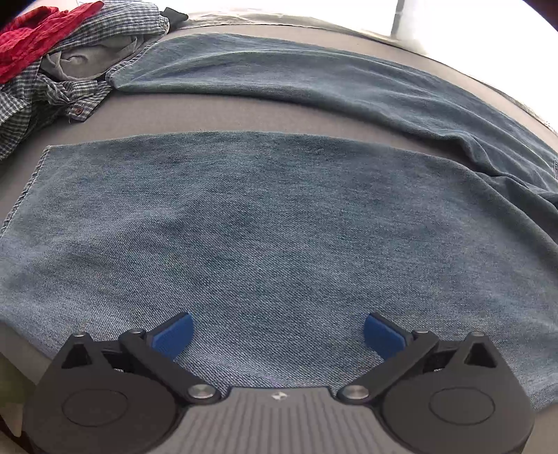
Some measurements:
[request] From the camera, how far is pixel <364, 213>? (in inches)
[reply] 7.3 inches
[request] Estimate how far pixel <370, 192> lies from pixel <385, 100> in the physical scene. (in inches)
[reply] 6.0 inches
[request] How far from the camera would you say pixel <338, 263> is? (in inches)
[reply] 6.6 inches
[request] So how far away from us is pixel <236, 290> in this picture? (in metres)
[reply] 0.159 metres
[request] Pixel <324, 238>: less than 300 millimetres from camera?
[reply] yes
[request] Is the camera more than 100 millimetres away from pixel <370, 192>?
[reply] yes
